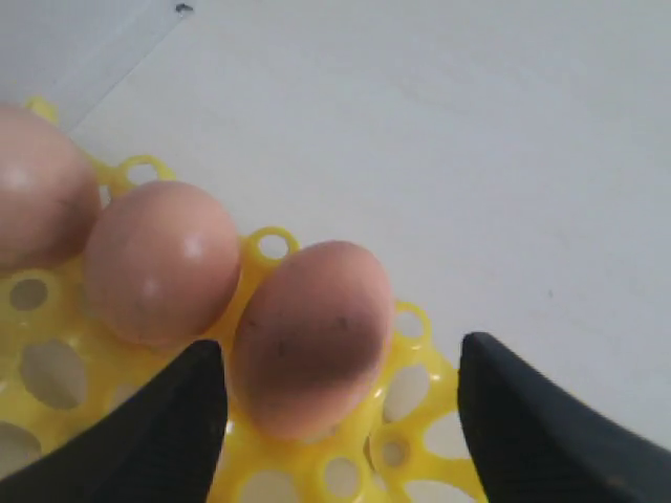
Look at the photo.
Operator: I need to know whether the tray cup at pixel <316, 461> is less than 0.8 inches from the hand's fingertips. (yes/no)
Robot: No
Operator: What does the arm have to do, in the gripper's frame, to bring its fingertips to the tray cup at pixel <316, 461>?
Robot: Left 0.3 inches, down 1.6 inches and forward 0.6 inches
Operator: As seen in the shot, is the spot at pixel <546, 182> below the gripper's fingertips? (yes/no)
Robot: No
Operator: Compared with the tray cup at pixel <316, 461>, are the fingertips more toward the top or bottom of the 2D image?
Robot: Top
